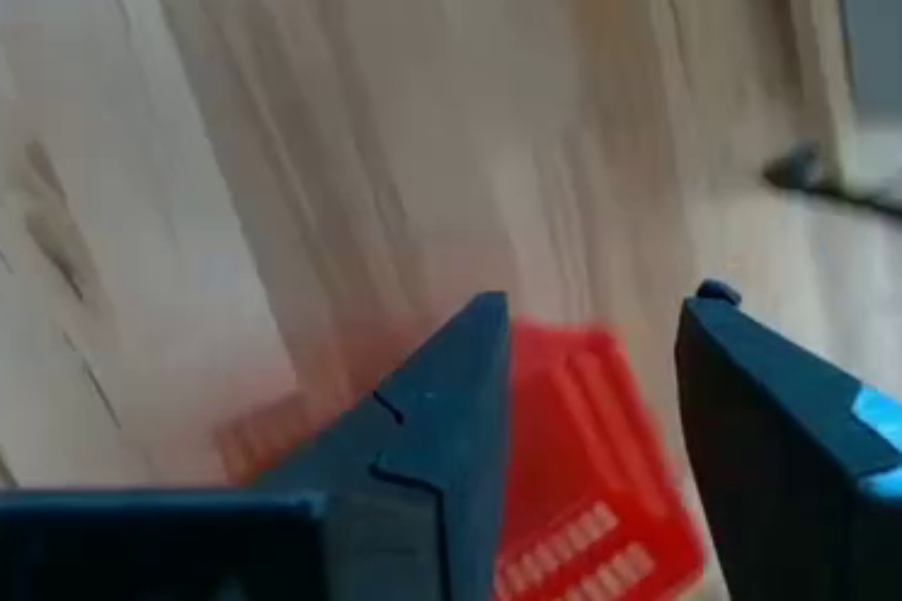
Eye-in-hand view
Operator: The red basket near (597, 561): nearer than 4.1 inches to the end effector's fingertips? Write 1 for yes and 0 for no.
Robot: 0
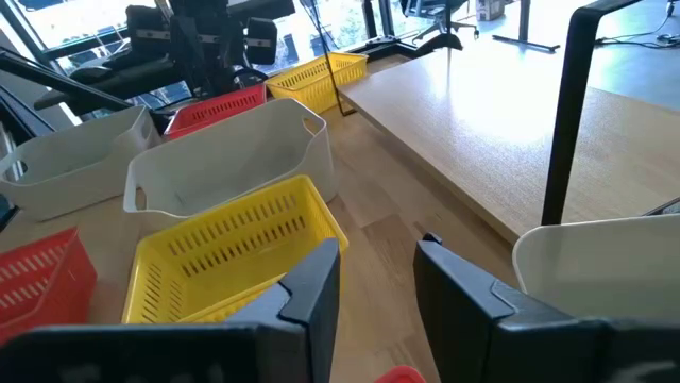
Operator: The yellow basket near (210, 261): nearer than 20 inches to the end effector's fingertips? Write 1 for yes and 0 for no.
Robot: 1
